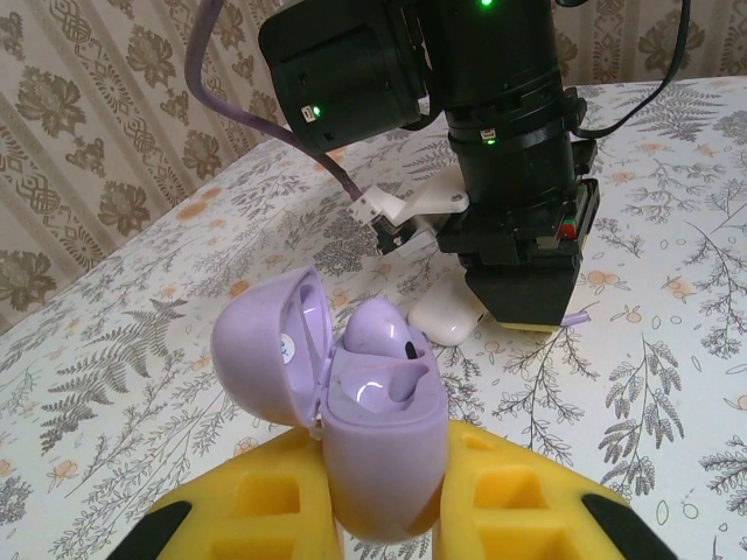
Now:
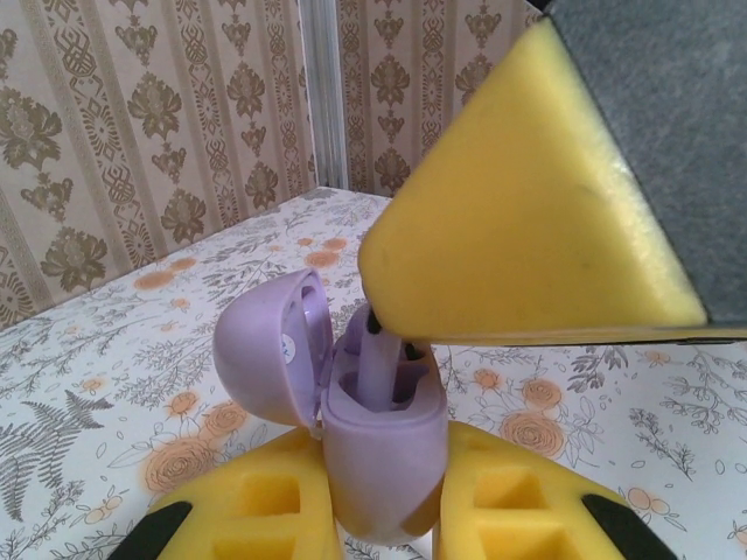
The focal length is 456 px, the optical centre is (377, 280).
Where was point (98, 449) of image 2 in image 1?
[186, 329]
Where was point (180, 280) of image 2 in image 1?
[212, 206]
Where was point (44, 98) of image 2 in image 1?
[59, 69]
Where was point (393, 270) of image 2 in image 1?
moved
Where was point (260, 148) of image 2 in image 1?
[253, 77]
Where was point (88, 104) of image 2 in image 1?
[94, 67]
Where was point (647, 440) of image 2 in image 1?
[606, 239]
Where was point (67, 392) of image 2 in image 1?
[151, 300]
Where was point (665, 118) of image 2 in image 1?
out of view
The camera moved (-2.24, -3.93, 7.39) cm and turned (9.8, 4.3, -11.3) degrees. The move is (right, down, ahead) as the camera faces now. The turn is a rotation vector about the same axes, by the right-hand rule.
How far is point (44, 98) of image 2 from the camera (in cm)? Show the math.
In image 1: (59, 69)
Lens distortion: small
With the camera's turn undone = (59, 69) rotated by (-9.8, -4.3, 11.3) degrees = (72, 90)
Disparity in x = 72 - 44 = 28 px
Pixels from centre = 72 - 377 = -305 px
Depth = (focal length · move right - pixels from centre · move ahead) / disparity = (456 · (-2.24) - (-305) · 7.39) / 28 = (-1021.44 - (-2253.95)) / 28 = 1232.51 / 28 = 44.0 cm
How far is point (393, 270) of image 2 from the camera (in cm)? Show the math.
In image 1: it moved, so can't triangulate
Depth by eye ≈ 6.1 cm
